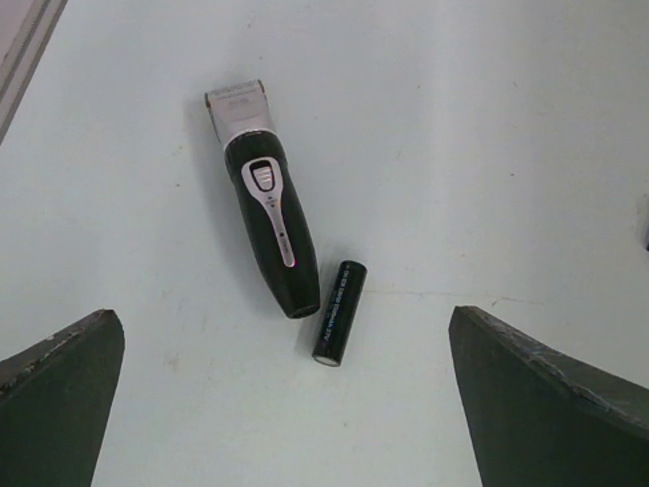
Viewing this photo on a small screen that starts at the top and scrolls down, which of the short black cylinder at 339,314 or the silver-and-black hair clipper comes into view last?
The short black cylinder
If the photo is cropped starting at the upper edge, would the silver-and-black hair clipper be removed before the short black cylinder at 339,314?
Yes
